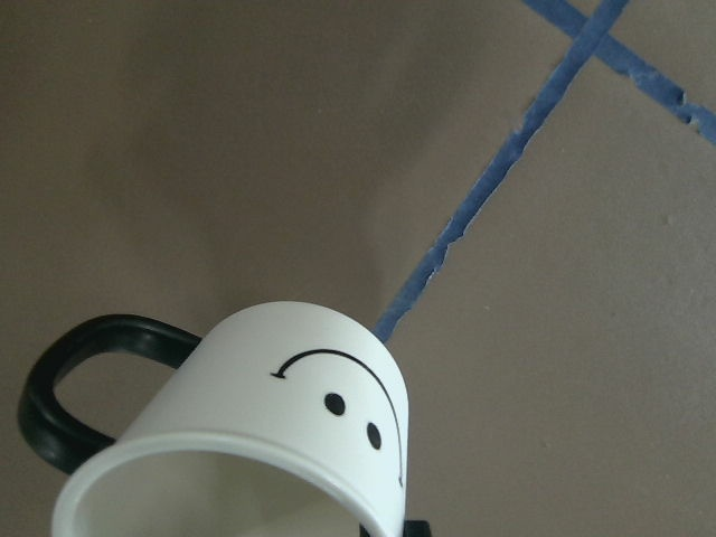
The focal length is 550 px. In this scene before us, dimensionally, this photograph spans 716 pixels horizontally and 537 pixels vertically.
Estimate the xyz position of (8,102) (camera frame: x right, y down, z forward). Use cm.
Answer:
(-16.7, -7.0, 22.7)

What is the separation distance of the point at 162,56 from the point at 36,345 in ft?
0.50

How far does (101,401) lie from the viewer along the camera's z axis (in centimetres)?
27.2

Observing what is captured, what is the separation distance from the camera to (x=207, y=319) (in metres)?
0.26

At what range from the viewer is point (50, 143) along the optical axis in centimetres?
23.2

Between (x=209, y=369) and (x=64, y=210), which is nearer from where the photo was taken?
(x=209, y=369)

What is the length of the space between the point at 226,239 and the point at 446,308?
105 mm

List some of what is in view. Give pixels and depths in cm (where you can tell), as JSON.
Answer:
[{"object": "mug", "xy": [281, 437], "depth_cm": 11.9}, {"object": "black loop handle", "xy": [67, 382]}]

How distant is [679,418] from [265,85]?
0.26m

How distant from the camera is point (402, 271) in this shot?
0.825ft

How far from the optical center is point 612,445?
28.3 centimetres

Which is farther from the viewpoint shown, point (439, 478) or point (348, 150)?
point (439, 478)

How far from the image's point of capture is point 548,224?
246 mm

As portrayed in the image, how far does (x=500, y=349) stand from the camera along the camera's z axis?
0.868 ft

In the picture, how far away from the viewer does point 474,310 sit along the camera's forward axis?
0.26 meters

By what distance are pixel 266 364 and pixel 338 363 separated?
0.02m

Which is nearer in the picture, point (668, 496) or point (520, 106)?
point (520, 106)

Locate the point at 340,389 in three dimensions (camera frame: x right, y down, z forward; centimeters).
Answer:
(-1.7, 3.1, 14.3)
